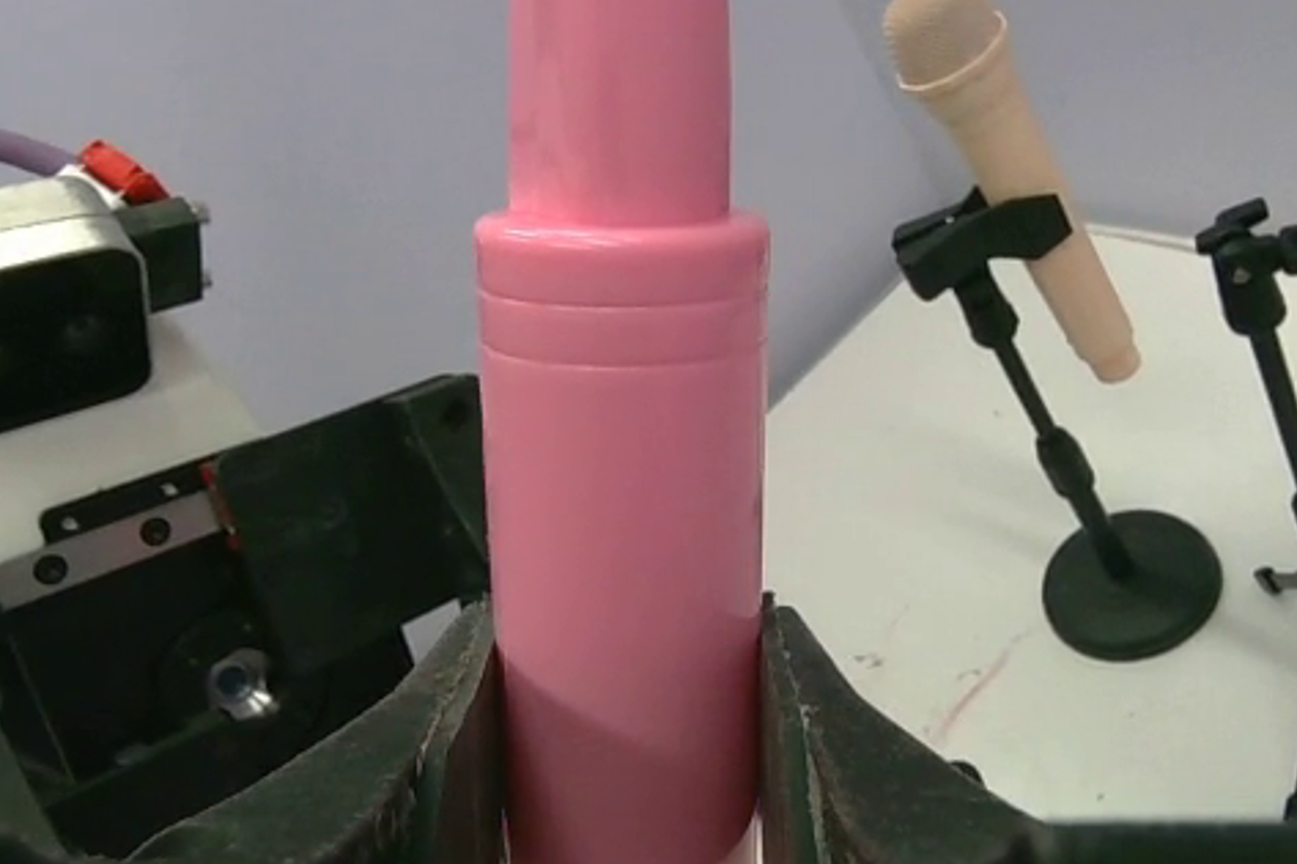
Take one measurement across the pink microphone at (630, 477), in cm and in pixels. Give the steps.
Real span ≈ 3.0 cm
Endpoints: (486, 477), (760, 477)
Span in the image = 760 - 486 = 274 px
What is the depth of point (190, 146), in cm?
78.4
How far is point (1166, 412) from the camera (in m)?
0.769
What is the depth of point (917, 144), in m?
1.082
